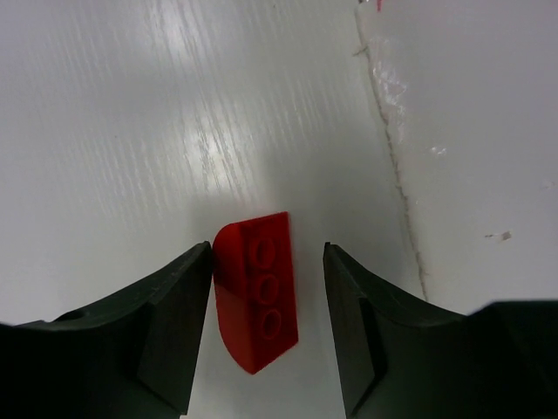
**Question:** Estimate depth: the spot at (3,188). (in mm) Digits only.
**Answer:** 159

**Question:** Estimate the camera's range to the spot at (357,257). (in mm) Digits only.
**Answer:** 166

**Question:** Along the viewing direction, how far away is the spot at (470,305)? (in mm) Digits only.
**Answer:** 167

